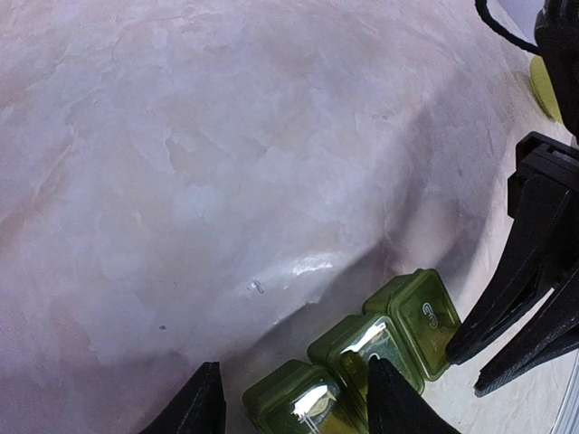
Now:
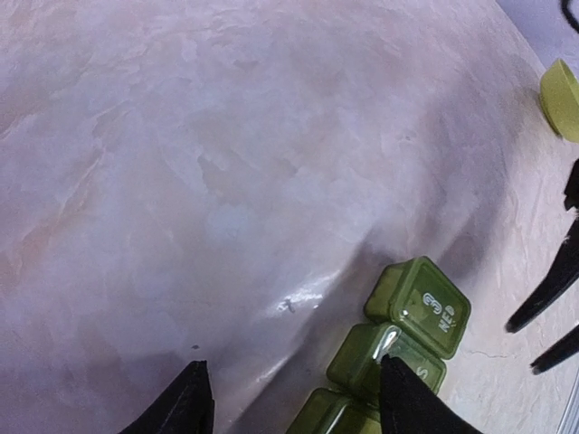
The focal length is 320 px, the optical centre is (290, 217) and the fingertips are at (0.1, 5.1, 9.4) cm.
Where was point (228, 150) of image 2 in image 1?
[196, 132]
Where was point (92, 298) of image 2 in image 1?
[62, 279]
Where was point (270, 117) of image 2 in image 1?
[239, 99]
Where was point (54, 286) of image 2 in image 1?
[27, 268]
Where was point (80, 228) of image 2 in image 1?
[52, 211]
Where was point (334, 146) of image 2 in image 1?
[305, 125]
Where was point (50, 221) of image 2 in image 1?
[25, 206]
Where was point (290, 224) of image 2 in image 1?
[259, 203]
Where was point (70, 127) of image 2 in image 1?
[44, 117]
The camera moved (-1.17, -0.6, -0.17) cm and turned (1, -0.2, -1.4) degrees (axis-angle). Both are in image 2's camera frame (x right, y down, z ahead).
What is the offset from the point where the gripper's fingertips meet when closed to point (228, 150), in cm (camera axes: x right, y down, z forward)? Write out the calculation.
Match in image 1: (196, 132)
Lens distortion: too large to triangulate
Estimated depth ≈ 12.0 cm
Right of the camera = (x - centre x) * depth / focal length = (228 - 290) * 12.0 / 320 = -2.3 cm
Down from the camera = (y - centre y) * depth / focal length = (150 - 217) * 12.0 / 320 = -2.5 cm
From the fingertips = (right, down, depth) - fingertips = (-2.3, -2.5, 12.0) - (0.1, 5.1, 9.4) = (-2.4, -7.6, 2.6) cm
If I closed now, would that point be between the fingertips? no
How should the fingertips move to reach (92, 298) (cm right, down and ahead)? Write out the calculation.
Match in image 1: (62, 279)
Lens distortion: too large to triangulate
Estimated depth ≈ 8.9 cm
Right of the camera ≈ -6.5 cm
Down from the camera ≈ 2.7 cm
From the fingertips = (right, down, depth) - fingertips = (-6.5, 2.7, 8.9) - (0.1, 5.1, 9.4) = (-6.6, -2.4, -0.5) cm
If I closed now, would that point be between the fingertips? no
